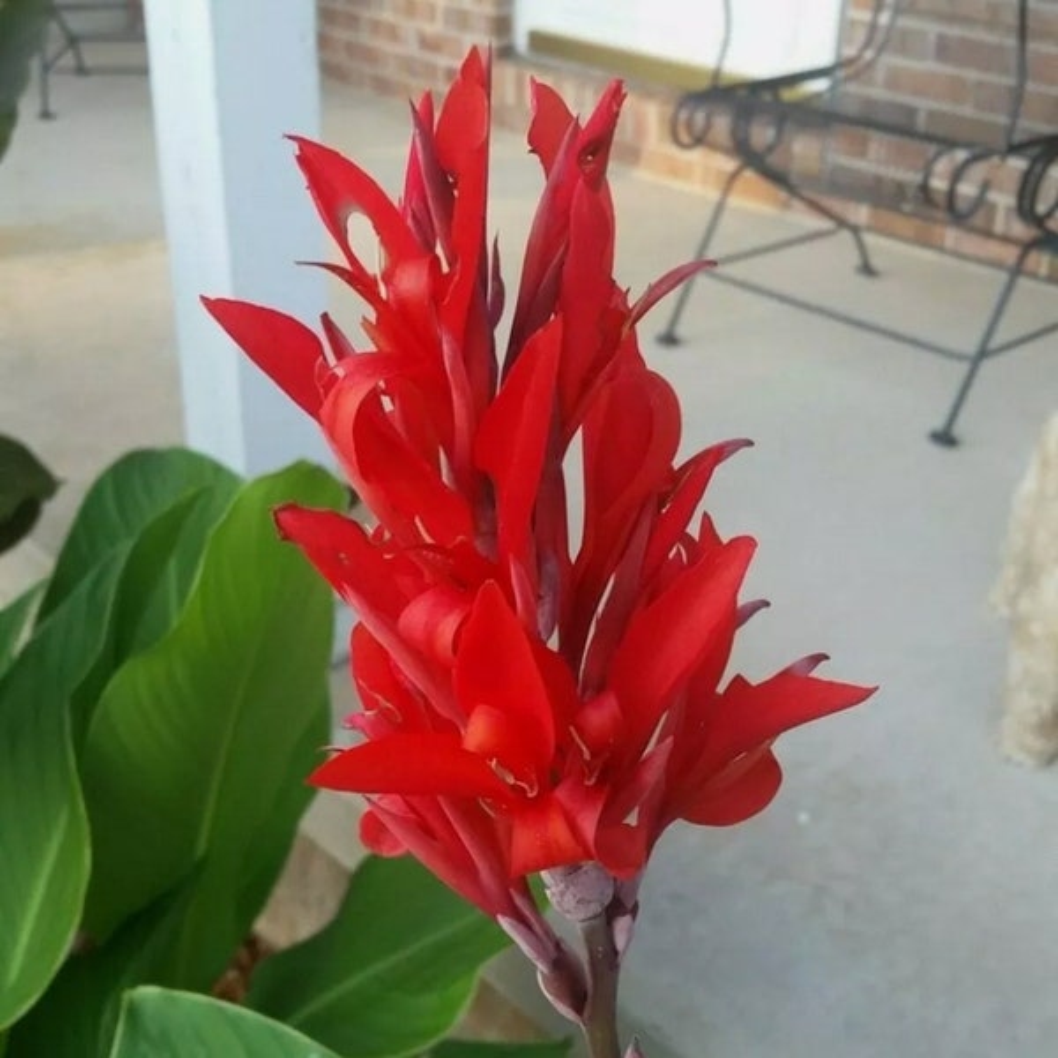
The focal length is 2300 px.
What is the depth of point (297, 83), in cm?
116.6
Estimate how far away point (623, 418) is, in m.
0.578
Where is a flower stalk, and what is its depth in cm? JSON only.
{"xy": [496, 551], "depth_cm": 57.6}
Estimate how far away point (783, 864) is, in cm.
111.5
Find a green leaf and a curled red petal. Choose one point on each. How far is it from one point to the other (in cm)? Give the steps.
Green leaf: at (214, 736), depth ≈ 96.4 cm
Curled red petal: at (521, 438), depth ≈ 55.2 cm
Offset in the image plane ≈ 16.9 cm
Depth offset = 96.4 - 55.2 = 41.2 cm
Total distance = √(offset in the image plane² + depth offset²) = √(16.9² + 41.2²) = 44.5 cm
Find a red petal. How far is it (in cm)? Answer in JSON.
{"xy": [619, 478], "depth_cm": 58.1}
